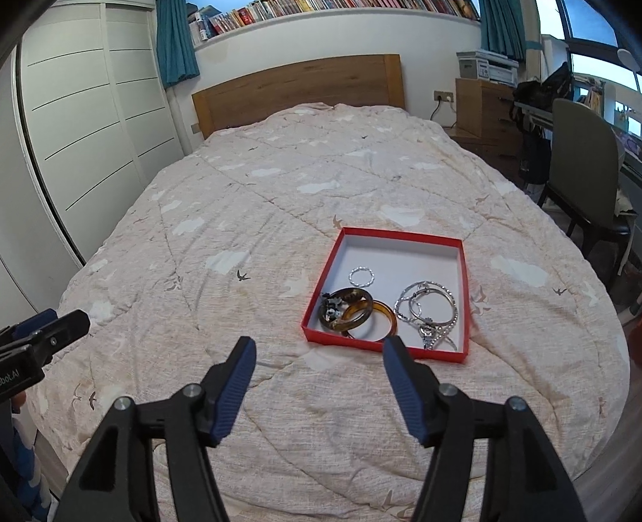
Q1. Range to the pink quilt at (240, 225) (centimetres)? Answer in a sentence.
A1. The distance between the lens and the pink quilt at (240, 225) is 57.0 cm.

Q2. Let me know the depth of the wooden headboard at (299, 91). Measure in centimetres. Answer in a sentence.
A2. The distance between the lens and the wooden headboard at (299, 91) is 152.8 cm.

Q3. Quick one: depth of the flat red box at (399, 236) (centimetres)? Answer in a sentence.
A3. The flat red box at (399, 236) sits 40.9 cm from the camera.

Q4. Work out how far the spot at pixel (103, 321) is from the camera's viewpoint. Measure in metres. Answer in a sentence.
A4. In camera coordinates, the spot at pixel (103, 321) has a depth of 0.391 m.

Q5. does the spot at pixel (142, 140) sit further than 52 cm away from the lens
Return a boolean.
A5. True

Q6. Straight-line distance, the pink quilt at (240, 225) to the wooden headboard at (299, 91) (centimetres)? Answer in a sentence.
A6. The actual distance between the pink quilt at (240, 225) and the wooden headboard at (299, 91) is close to 148.7 cm.

